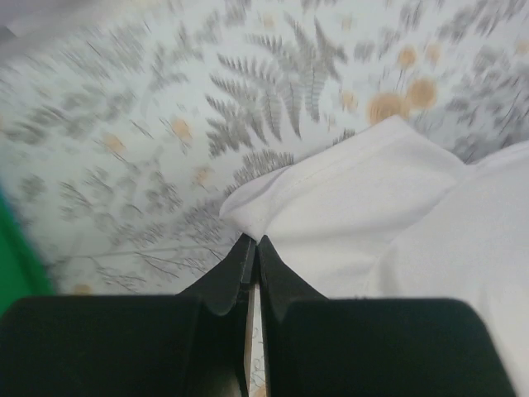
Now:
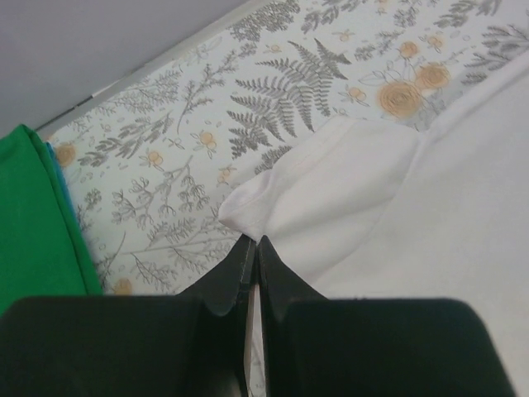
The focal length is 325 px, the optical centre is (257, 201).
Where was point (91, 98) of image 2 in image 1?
[11, 36]
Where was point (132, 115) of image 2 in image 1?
[80, 80]
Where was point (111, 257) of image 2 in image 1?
[63, 260]
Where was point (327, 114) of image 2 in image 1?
[317, 120]
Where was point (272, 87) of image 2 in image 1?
[260, 73]
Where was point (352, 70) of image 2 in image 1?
[348, 71]
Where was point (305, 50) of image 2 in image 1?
[302, 33]
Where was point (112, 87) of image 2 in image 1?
[46, 29]
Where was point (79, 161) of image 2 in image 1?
[8, 135]
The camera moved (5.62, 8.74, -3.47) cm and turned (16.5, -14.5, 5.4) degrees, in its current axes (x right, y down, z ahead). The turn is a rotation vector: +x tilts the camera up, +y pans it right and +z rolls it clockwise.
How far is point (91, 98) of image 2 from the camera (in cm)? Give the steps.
Same point in image 1: (11, 36)
Lens distortion: small
With the camera's turn undone = (11, 36) rotated by (-16.5, 14.5, -5.4) degrees = (128, 170)
Shift in y = 170 - 98 = 72 px
Pixels from centre = 170 - 201 = -31 px
Depth = (focal length * move down - pixels from centre * move ahead) / shift = (325 * 8.74 - (-31) * (-3.47)) / 72 = (2840.5 - 107.57) / 72 = 2732.93 / 72 = 38.0 cm
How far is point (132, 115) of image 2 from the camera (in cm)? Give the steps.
Same point in image 1: (80, 80)
Lens distortion: small
With the camera's turn undone = (80, 80) rotated by (-16.5, 14.5, -5.4) degrees = (177, 196)
Shift in y = 196 - 115 = 81 px
Pixels from centre = 196 - 201 = -5 px
Depth = (focal length * move down - pixels from centre * move ahead) / shift = (325 * 8.74 - (-5) * (-3.47)) / 81 = (2840.5 - 17.35) / 81 = 2823.15 / 81 = 34.9 cm
